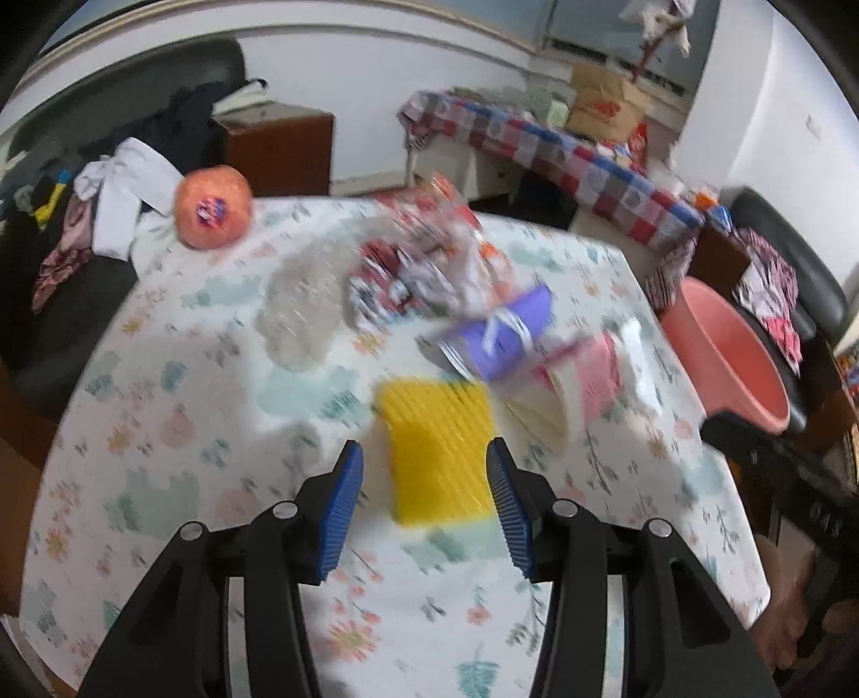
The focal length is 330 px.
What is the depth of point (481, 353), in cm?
19.3
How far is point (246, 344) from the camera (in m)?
0.19
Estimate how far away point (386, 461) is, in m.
0.16
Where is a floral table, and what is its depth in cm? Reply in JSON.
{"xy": [161, 484], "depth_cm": 12.4}
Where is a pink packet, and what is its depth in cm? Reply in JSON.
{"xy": [596, 371], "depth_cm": 18.5}
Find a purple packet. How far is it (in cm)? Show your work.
Position in the image: (500, 339)
Opposite edges: (489, 315), (515, 370)
Size in the image = sqrt((515 - 489)^2 + (370 - 315)^2) = 61 px
Real size ≈ 3.9 cm
Distance from the camera = focal length * real size / size in the image = 330 * 3.9 / 61 = 21.1 cm
